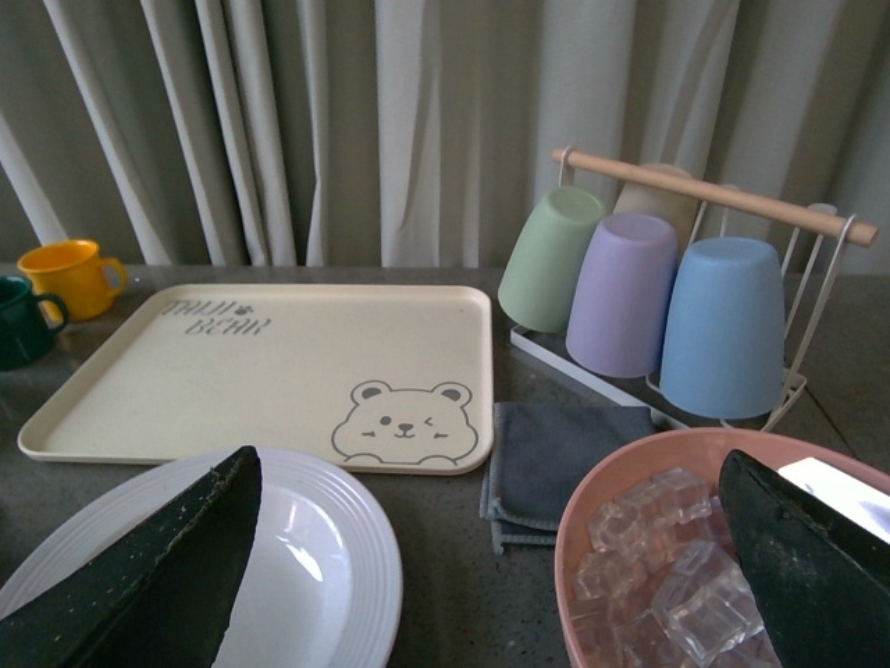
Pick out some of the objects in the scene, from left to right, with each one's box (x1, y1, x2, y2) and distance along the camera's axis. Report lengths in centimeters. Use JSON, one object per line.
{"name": "white plate", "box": [0, 448, 402, 668], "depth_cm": 32.3}
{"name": "dark green mug", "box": [0, 276, 68, 370], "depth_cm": 53.0}
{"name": "cream bear tray", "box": [18, 285, 494, 475], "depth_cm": 50.2}
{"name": "yellow mug", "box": [18, 239, 128, 321], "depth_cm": 57.3}
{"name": "dark gray cloth", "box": [480, 402, 655, 554], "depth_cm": 40.0}
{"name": "green cup", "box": [498, 186, 606, 333], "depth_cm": 44.7}
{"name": "pink bowl", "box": [555, 427, 890, 668], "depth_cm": 30.2}
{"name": "purple cup", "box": [566, 213, 679, 379], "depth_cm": 38.0}
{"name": "clear plastic ice cube", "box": [572, 596, 623, 668], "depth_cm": 24.3}
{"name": "clear plastic ice cube", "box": [573, 551, 645, 598], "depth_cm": 26.3}
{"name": "clear plastic ice cube", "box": [588, 502, 644, 559], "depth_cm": 27.8}
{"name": "beige cup", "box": [613, 163, 698, 255], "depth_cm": 45.2}
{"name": "clear plastic ice cube", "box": [615, 480, 663, 523], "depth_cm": 28.8}
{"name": "clear plastic ice cube", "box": [652, 468, 711, 523], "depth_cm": 29.2}
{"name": "blue cup", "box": [661, 237, 784, 419], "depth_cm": 34.8}
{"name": "clear plastic ice cube", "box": [662, 587, 747, 668], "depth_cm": 24.7}
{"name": "clear plastic ice cube", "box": [673, 541, 763, 640], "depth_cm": 27.5}

